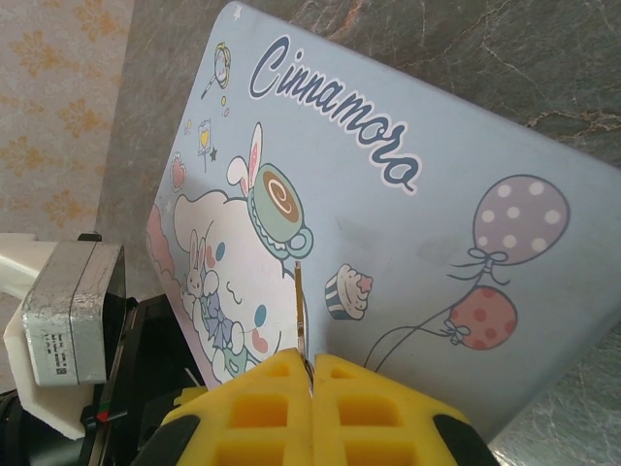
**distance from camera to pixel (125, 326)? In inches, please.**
8 in

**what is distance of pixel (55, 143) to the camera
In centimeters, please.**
56 cm

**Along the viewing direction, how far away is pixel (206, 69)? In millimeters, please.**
165 mm

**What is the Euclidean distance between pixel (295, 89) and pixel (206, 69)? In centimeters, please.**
7 cm

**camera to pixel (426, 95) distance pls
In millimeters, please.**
84 mm

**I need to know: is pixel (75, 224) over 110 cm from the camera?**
no

